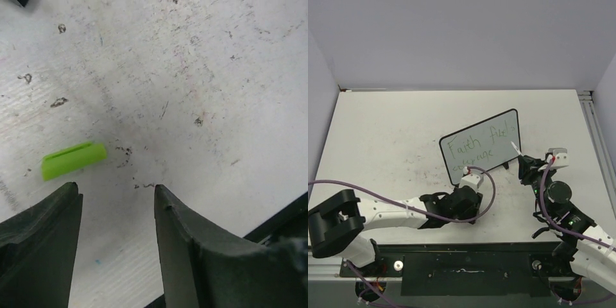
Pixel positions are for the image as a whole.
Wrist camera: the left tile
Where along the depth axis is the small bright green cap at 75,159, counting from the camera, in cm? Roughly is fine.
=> 17 cm
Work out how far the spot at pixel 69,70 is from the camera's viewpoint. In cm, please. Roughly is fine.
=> 17 cm
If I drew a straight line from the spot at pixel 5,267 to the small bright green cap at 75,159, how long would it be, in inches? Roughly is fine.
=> 5 in
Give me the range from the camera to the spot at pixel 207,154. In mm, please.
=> 204 mm
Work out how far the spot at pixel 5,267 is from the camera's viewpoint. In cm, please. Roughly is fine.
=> 6 cm
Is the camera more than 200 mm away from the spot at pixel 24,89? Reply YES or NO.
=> NO
